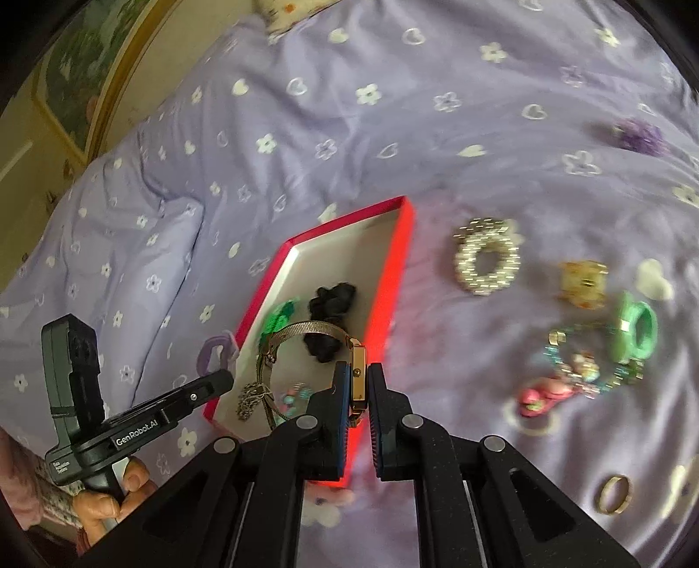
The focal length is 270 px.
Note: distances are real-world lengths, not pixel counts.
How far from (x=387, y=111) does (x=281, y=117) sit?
218 millimetres

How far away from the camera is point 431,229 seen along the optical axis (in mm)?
267

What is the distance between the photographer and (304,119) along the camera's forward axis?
43.3 cm

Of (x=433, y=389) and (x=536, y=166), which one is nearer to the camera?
(x=433, y=389)

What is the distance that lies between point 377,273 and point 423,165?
174 mm

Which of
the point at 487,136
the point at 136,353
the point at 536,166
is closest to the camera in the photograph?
the point at 536,166

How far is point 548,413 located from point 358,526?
0.130 m

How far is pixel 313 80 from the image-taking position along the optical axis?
0.378 meters

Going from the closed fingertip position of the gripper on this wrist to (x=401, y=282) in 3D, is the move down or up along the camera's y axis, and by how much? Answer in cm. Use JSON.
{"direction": "up", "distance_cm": 5.3}

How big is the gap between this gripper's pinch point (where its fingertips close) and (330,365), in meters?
0.111

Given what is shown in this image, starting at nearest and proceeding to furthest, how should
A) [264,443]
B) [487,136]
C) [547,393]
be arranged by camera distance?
[264,443]
[547,393]
[487,136]

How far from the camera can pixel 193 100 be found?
0.428 meters

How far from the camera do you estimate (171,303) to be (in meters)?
0.603

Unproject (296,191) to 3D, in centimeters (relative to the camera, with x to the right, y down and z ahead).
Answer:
(-11.3, -20.9, 48.0)

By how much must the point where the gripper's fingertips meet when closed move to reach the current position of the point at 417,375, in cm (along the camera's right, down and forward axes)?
(4.4, 1.8, 5.4)

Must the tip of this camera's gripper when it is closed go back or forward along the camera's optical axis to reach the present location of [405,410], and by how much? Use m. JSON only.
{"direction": "back", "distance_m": 0.043}

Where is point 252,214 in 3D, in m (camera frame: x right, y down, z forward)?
(-0.229, -0.191, 0.551)

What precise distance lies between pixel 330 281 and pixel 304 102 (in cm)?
37.2

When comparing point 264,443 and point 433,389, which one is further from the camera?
point 433,389

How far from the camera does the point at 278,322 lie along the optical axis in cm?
30.3

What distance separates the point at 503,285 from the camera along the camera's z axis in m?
0.183

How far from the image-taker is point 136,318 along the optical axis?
1.672 feet

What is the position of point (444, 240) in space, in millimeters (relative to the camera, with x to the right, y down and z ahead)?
(88, -58, 248)

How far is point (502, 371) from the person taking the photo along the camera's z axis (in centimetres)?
15.1

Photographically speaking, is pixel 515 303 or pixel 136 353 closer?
pixel 515 303

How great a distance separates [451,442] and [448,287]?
0.545 ft

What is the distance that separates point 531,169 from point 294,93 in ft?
1.424
